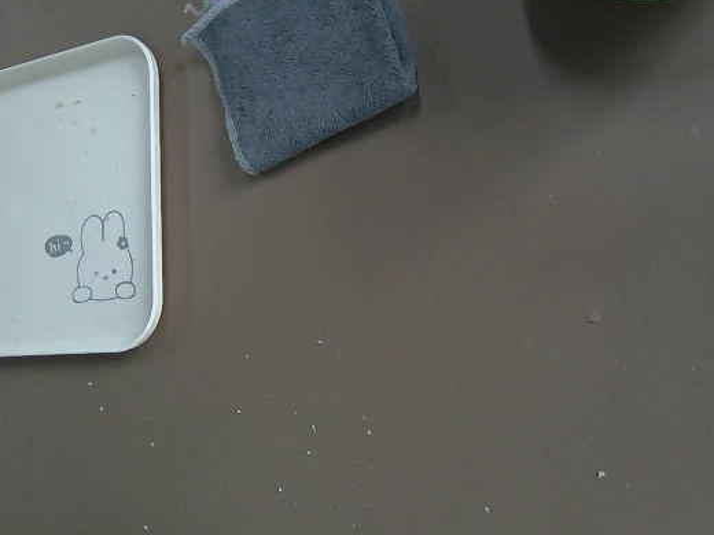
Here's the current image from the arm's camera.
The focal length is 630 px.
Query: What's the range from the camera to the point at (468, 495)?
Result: The distance between the lens and the point at (468, 495) is 33.6 centimetres.
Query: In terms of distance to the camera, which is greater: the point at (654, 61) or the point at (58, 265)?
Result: From the camera's viewpoint, the farther of the point at (654, 61) and the point at (58, 265) is the point at (58, 265).
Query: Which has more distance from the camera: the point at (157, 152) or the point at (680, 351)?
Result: Of the point at (680, 351) and the point at (157, 152), the more remote from the camera is the point at (157, 152).
